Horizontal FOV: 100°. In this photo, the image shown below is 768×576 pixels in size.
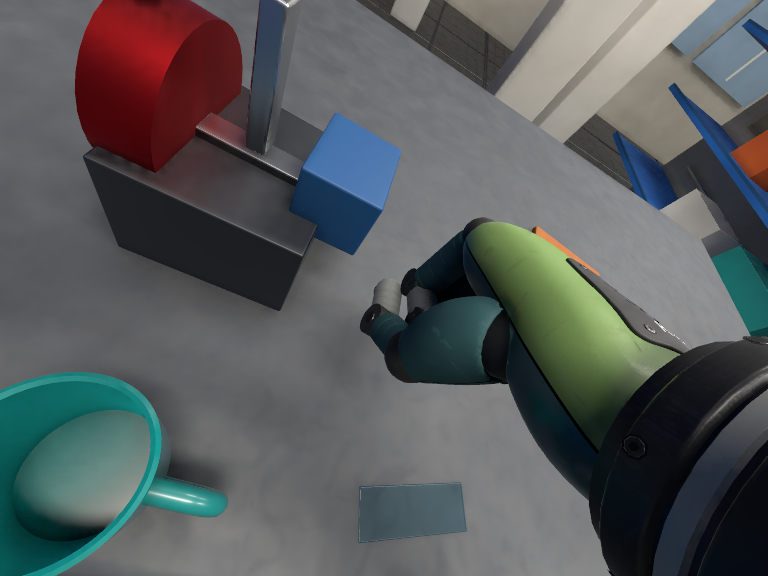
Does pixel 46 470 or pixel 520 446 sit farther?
pixel 520 446

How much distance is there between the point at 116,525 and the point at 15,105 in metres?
0.340

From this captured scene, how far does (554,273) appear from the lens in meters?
0.093

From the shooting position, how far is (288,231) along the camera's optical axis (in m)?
0.211

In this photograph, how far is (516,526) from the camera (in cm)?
28.0

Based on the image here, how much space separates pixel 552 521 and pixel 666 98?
18.437 feet

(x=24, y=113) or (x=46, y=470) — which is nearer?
(x=46, y=470)

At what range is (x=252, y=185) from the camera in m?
0.215

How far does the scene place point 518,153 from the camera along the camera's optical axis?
2.120 feet

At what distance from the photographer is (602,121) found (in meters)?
4.236

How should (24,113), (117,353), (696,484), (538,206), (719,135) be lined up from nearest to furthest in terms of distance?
(696,484)
(117,353)
(24,113)
(538,206)
(719,135)

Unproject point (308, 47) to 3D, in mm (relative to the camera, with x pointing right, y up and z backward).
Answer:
(-116, 370, -491)

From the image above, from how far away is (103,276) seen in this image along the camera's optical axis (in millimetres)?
232

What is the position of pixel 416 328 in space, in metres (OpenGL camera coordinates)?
(0.012, -0.014, -0.114)

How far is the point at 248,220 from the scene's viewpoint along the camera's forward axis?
20.1cm

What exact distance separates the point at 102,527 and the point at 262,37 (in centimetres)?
27.1

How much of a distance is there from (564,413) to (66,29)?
0.516 meters

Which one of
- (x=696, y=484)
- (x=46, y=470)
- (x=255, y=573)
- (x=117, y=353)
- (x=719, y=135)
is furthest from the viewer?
(x=719, y=135)

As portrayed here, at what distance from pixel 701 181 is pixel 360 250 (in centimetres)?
358.1

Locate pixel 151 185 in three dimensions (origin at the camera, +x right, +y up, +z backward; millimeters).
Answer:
(-134, 59, -185)

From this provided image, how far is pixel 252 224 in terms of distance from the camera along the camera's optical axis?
20.1cm

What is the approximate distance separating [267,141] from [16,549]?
0.239 metres

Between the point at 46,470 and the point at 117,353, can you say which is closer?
the point at 46,470
